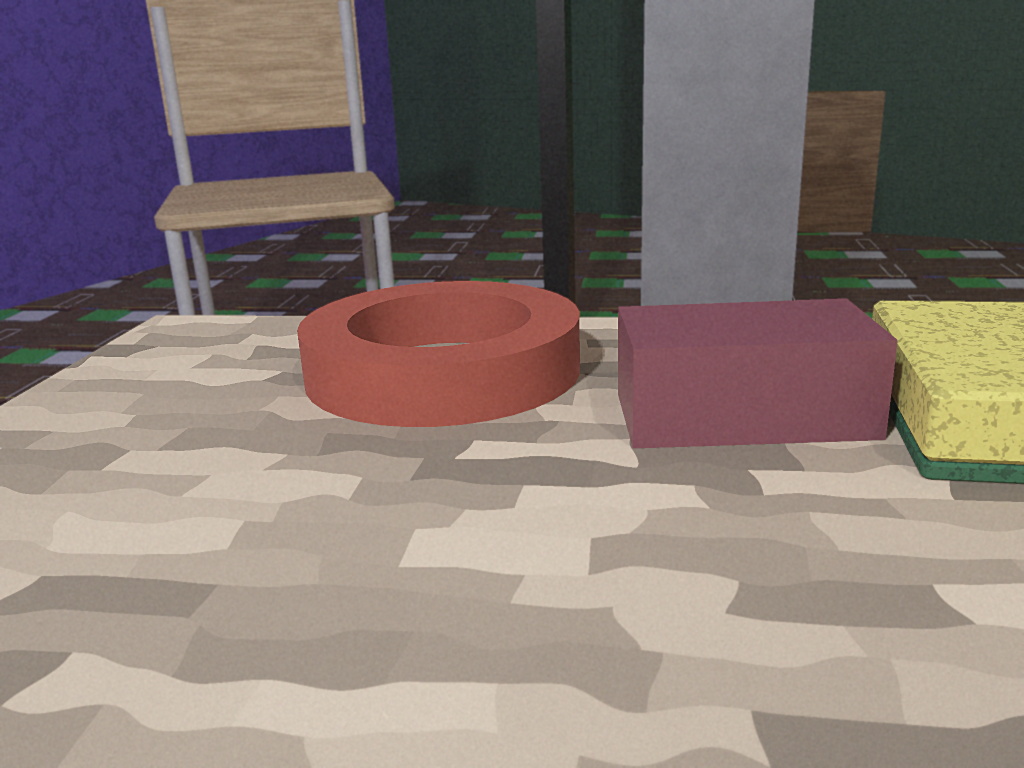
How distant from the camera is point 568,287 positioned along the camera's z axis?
2066mm

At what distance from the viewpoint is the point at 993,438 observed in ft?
0.882

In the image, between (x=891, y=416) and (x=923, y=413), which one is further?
(x=891, y=416)

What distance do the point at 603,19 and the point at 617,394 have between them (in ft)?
11.758

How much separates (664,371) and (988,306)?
14.0 centimetres

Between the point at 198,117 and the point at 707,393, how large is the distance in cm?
190.0

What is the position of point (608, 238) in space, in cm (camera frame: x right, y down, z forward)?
(36.5, -55.1, 343.8)

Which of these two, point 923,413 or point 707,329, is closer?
point 923,413

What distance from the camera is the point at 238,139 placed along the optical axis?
11.543 ft

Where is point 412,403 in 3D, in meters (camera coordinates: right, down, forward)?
(-0.036, 0.007, 0.328)

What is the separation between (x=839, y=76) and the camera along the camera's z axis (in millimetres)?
3237

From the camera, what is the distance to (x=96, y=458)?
317mm

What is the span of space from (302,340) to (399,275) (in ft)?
8.918

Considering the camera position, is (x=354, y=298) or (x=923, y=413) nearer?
(x=923, y=413)

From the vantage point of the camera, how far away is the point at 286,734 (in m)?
0.187

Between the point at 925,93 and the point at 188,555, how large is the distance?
11.151ft

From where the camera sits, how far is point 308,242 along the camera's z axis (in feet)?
11.767

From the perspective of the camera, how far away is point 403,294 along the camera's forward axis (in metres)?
0.411

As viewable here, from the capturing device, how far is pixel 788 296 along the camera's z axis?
61.02 inches

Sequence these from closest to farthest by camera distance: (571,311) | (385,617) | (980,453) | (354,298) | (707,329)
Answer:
(385,617), (980,453), (707,329), (571,311), (354,298)

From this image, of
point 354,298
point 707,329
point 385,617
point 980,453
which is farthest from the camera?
point 354,298

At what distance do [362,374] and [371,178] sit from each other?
5.626 ft

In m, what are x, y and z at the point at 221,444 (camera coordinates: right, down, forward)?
(-0.104, 0.022, 0.323)
